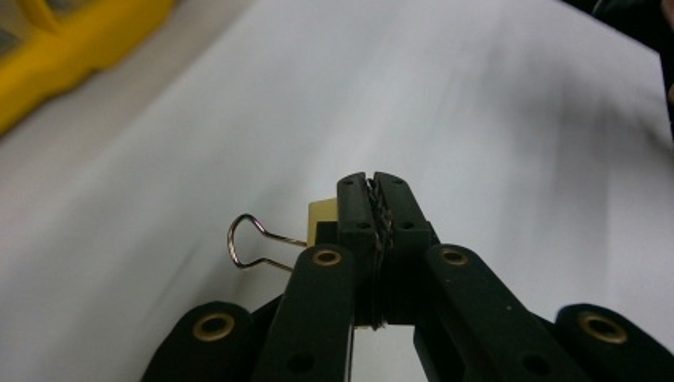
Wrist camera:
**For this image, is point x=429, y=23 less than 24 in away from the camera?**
Yes

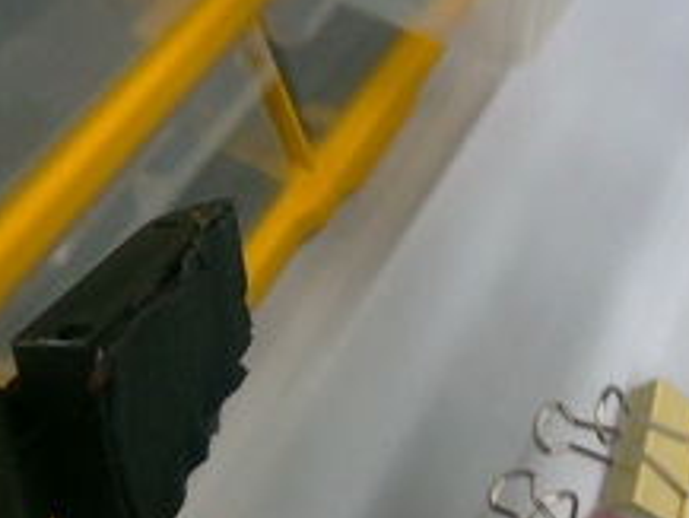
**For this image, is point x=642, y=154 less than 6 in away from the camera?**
No

